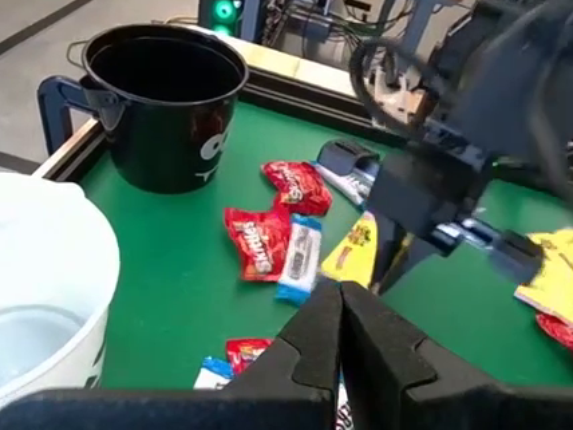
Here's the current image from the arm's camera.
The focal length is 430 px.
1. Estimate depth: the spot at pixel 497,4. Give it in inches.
Around 9.6 in.
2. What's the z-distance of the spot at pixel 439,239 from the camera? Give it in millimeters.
305 mm or so.
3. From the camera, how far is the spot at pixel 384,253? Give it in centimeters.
Roughly 33.9 cm from the viewpoint.
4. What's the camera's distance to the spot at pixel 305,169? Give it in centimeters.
It's roughly 50.7 cm from the lens.
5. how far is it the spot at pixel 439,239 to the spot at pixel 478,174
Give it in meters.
0.055 m
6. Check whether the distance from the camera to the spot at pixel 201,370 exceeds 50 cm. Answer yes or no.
no
